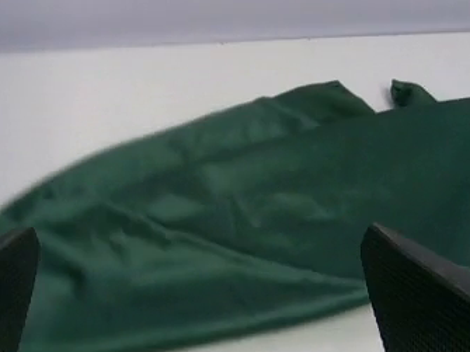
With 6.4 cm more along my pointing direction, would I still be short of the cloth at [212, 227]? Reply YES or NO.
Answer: YES
